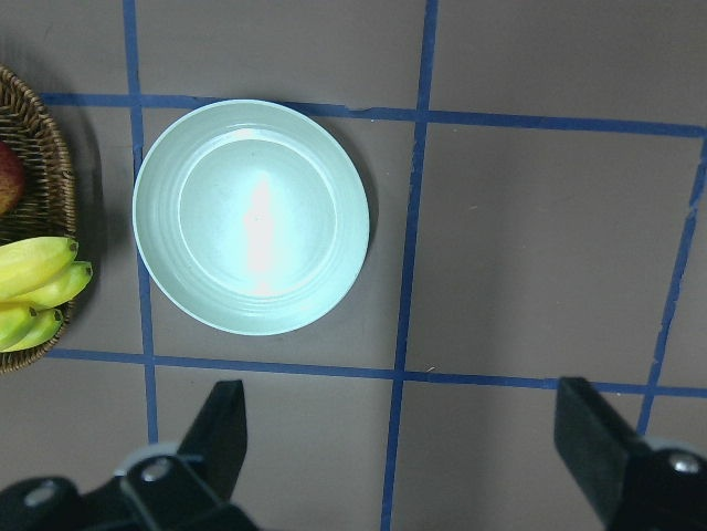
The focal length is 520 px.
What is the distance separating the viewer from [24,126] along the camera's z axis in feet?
1.40

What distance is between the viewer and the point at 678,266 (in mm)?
457

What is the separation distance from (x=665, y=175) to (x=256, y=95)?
35.0cm

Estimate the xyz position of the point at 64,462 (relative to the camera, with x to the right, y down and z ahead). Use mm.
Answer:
(-308, 205, 532)

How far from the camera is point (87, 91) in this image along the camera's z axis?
0.43 metres

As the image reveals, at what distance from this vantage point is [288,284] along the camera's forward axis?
46.6 centimetres

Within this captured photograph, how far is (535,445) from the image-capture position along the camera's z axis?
512 mm

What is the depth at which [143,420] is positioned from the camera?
51.5 cm

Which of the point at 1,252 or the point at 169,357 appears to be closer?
the point at 1,252

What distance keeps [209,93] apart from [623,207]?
1.194 feet

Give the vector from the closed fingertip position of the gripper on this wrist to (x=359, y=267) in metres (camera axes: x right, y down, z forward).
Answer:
(-0.014, -0.036, 0.284)

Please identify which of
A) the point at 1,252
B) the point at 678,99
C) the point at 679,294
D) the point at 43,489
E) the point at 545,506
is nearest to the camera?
the point at 43,489

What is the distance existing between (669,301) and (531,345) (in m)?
0.13

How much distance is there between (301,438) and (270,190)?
0.25 meters

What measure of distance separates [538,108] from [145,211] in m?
0.34

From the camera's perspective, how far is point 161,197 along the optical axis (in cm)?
43.9

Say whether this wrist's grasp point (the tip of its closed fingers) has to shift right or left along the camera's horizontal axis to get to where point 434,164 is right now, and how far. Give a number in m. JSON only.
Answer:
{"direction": "right", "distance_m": 0.050}

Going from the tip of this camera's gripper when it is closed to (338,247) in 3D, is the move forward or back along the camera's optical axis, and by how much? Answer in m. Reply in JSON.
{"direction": "forward", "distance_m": 0.292}

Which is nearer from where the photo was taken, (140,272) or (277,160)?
(277,160)

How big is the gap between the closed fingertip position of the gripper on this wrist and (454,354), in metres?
0.34

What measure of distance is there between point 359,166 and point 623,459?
14.18 inches

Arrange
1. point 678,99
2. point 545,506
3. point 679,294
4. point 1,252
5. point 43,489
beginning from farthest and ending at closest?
1. point 545,506
2. point 679,294
3. point 678,99
4. point 1,252
5. point 43,489

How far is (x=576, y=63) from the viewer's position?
0.41m

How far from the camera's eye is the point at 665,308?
0.47 m

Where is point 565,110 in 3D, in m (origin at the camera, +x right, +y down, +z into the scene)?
(0.166, -0.126, 0.424)

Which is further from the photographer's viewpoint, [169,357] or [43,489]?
[169,357]

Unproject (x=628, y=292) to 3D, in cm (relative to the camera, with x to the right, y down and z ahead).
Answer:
(23.9, 2.6, 46.5)
